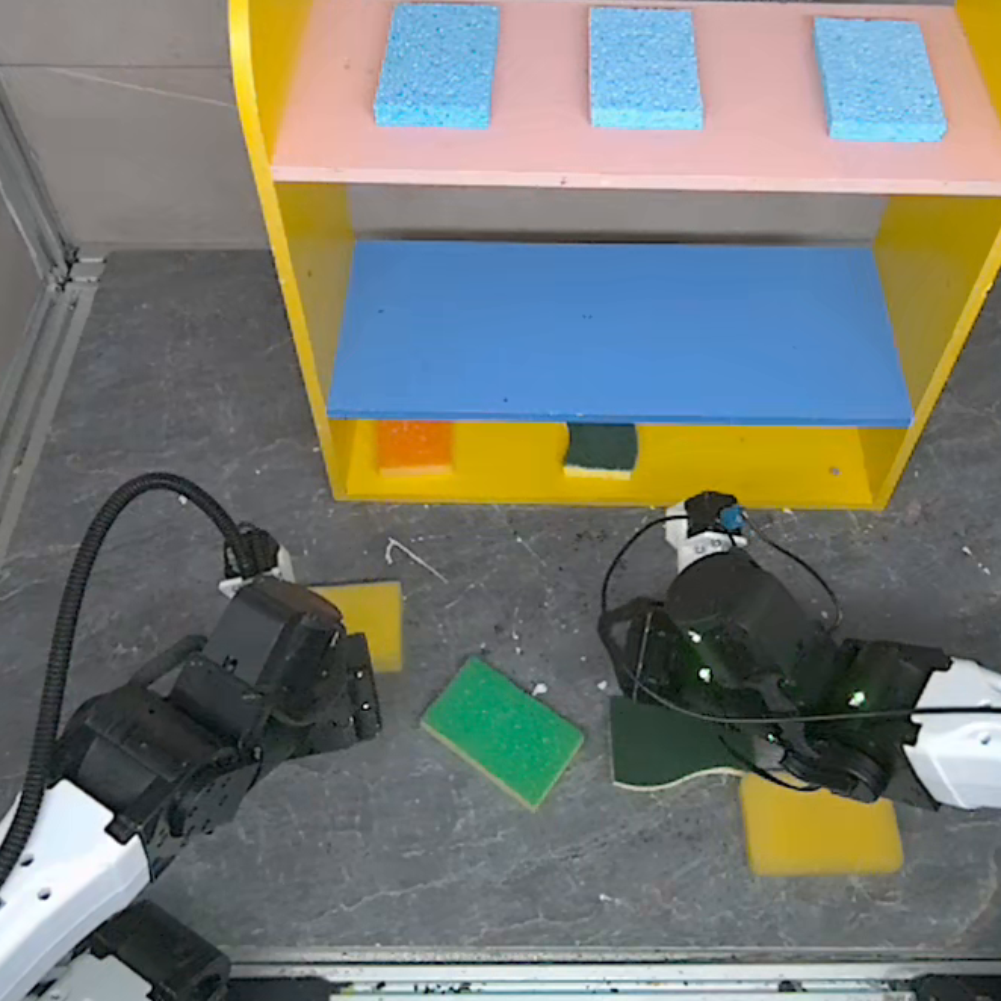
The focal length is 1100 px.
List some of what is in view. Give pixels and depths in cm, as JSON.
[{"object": "right dark green wavy sponge", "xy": [591, 443], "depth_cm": 102.9}, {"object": "orange yellow sponge", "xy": [407, 445], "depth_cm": 104.3}, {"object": "yellow shelf with coloured boards", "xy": [749, 239], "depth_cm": 126.5}]
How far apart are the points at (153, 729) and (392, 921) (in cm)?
34.6
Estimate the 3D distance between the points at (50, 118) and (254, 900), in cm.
76.0
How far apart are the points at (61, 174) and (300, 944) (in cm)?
80.6
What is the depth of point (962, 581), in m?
0.980
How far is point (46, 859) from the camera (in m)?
0.500
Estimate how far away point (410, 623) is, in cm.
94.5
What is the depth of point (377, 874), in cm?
82.3
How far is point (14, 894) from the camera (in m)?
0.487
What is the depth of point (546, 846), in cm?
83.4
